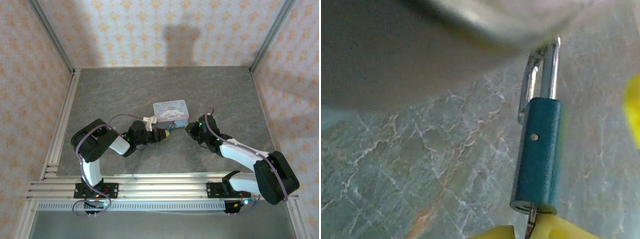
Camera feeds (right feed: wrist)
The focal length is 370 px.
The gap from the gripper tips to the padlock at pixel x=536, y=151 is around 2.5cm.
